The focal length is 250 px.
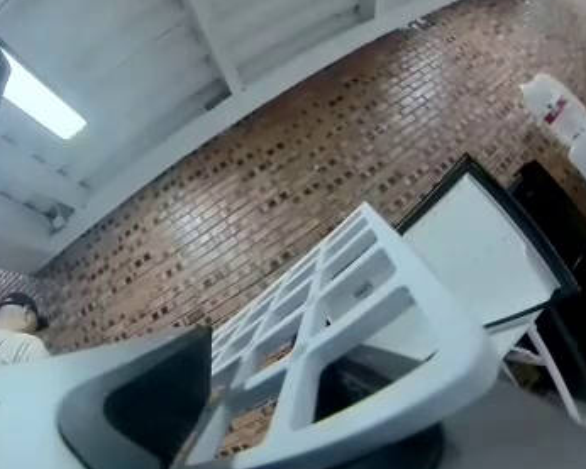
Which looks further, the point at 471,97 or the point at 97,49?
the point at 471,97

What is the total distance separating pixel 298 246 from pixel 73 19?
1795mm

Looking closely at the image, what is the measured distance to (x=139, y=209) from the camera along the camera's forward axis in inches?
60.92

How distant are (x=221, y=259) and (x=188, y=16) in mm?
1567

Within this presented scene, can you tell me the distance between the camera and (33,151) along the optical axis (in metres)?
1.19

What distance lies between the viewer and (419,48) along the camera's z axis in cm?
168.7

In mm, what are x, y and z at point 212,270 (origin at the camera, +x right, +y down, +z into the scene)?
(-443, 204, 1380)

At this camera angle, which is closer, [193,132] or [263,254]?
[263,254]

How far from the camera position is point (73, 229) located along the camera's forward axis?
61.78 inches

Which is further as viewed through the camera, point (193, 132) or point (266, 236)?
point (193, 132)

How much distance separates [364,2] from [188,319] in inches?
114.70

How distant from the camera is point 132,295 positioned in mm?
1381

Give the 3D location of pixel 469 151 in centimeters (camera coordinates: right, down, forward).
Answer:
(110.8, -48.2, 141.2)

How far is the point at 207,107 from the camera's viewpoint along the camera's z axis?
1910 mm

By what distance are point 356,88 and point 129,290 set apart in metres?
2.02

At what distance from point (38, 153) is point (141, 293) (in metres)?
1.28

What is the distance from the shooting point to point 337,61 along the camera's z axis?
5.651 ft

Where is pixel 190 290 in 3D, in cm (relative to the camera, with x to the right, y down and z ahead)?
(-56.6, 32.4, 135.8)

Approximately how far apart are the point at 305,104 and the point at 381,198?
0.83 meters

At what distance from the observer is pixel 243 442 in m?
1.12

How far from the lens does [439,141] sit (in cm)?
145.1
